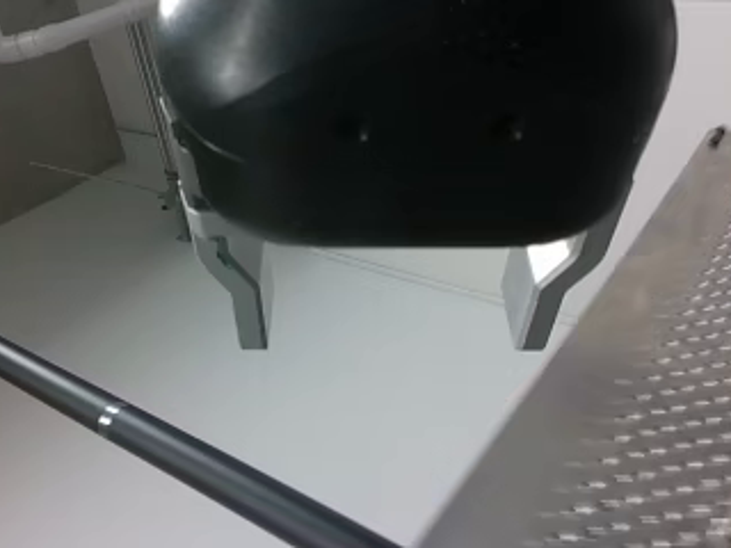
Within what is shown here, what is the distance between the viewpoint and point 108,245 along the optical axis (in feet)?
7.082

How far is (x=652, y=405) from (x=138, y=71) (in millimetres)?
2194

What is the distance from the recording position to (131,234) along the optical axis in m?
2.211

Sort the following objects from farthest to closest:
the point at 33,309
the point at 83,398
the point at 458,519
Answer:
the point at 33,309 > the point at 83,398 > the point at 458,519

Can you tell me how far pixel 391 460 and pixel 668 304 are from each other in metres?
0.895

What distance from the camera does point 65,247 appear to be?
2179mm

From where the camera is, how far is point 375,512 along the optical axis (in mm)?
1240

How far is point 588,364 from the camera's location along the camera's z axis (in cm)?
47.0

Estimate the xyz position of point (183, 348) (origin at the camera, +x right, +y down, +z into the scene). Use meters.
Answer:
(-0.445, 0.182, 1.681)

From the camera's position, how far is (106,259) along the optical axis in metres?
2.086

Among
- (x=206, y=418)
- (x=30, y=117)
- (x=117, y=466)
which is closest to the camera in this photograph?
(x=117, y=466)

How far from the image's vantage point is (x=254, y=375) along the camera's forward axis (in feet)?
5.161

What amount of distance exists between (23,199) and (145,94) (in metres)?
0.571

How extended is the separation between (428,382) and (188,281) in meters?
0.796

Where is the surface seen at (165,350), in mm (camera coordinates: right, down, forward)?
(-490, 188, 1681)

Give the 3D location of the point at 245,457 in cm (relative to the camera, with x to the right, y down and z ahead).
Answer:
(-24.0, 36.8, 137.1)

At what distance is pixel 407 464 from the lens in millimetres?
1319

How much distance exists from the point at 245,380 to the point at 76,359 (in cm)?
45.6

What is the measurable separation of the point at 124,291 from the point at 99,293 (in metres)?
0.073

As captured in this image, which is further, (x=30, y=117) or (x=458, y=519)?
(x=30, y=117)

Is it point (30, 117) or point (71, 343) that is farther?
point (30, 117)

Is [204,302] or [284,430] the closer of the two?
[284,430]

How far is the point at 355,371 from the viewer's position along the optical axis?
5.072 feet
